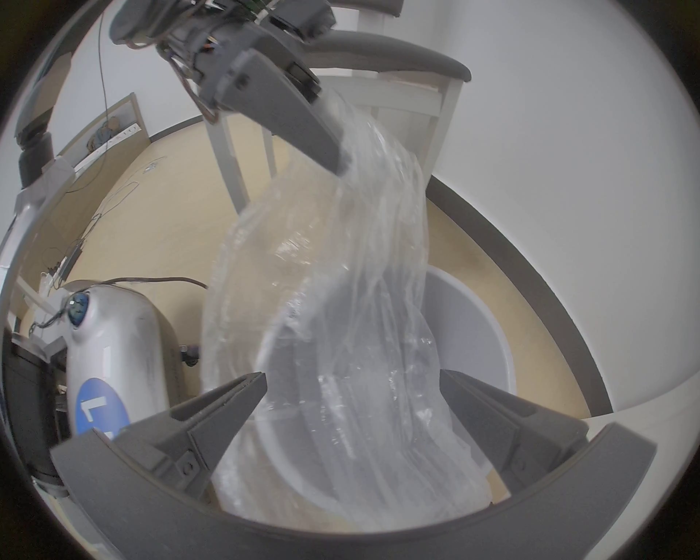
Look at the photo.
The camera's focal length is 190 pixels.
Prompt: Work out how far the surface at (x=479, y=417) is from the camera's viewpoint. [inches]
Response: 2.0

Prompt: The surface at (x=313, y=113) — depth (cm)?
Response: 6.3

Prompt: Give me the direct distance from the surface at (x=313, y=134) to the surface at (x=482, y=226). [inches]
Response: 26.2

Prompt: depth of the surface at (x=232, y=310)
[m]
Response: 0.379

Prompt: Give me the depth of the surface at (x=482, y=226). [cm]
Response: 53.9

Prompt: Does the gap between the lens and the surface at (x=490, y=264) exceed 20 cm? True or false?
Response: true

